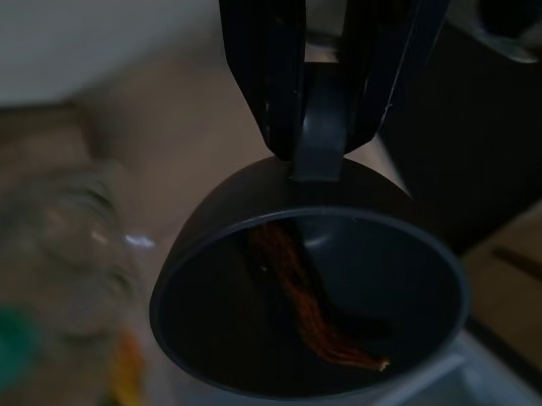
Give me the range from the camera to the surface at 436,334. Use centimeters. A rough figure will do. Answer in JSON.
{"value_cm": 13}

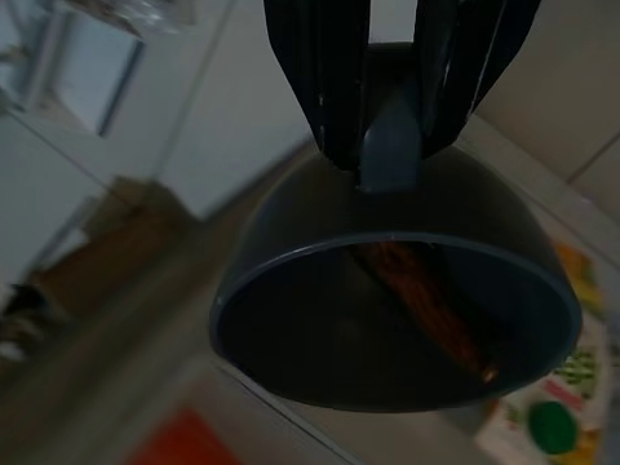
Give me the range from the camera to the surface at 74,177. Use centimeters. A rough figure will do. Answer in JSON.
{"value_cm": 91}

